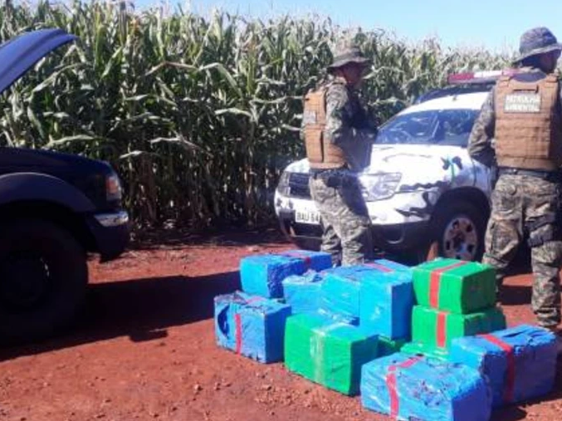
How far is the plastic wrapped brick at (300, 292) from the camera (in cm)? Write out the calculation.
Opposite edges: (308, 270), (308, 312)
Real size: about 26.0 cm
Size in pixels = 312 - 270 = 42 px
Focal length: about 850 px
Depth = focal length * real size / size in pixels = 850 * 26.0 / 42 = 526.2 cm
